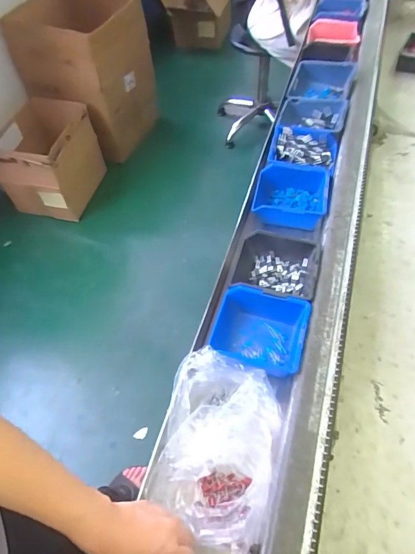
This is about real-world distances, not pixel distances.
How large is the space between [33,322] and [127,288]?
39.6cm

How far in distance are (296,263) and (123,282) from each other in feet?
3.287

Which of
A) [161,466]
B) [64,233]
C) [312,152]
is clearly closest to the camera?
[161,466]

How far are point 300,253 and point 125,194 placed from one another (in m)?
1.265

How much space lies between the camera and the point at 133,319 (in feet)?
4.864

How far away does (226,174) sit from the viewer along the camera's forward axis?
1.783 meters

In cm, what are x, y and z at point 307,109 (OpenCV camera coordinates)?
(22.1, -36.9, 87.1)

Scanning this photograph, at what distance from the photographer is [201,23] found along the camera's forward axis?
1801 mm

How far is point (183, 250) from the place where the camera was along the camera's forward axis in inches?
61.95

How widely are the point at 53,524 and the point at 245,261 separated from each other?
0.478 metres

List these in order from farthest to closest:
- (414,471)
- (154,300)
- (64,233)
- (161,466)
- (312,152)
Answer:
(64,233)
(154,300)
(312,152)
(414,471)
(161,466)

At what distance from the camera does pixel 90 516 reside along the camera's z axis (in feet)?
1.220

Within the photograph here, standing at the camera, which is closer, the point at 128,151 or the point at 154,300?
the point at 154,300

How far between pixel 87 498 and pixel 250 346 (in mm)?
322

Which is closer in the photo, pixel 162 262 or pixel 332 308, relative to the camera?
pixel 332 308

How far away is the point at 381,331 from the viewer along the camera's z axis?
0.682 meters

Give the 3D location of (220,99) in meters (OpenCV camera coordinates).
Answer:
(0.060, -0.829, 1.849)

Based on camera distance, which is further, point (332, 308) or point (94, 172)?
point (94, 172)

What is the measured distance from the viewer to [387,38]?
3.553ft

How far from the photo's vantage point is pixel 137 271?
1569mm

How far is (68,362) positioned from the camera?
1451 mm

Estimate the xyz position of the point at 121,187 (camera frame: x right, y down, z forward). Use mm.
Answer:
(-398, -414, 1823)

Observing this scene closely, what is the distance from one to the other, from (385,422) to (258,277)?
0.298 m
